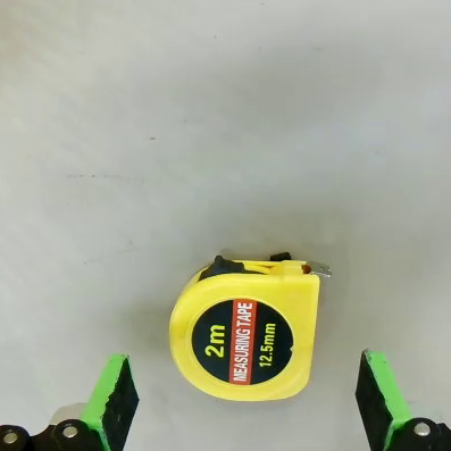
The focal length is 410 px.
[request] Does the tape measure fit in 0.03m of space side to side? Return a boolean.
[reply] False
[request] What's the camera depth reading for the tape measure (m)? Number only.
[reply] 0.154
